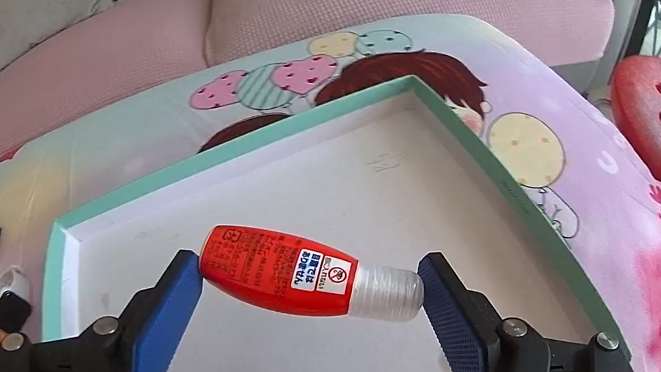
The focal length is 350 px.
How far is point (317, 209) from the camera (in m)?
0.22
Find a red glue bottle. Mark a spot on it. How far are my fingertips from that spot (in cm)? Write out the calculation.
Where the fingertips would meet: at (309, 258), depth ≈ 12.9 cm
Red glue bottle: at (279, 272), depth ≈ 10.7 cm
Forward = object depth - fingertip depth = 10.7 - 12.9 = -2.2 cm
Right of the fingertips ≈ -1.0 cm
Down from the fingertips ≈ -0.2 cm
Distance = √(forward² + right² + down²) = √((-2.2)² + (-1.0)² + (-0.2)²) = 2.4 cm
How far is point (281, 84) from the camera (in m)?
0.32
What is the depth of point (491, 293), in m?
0.16
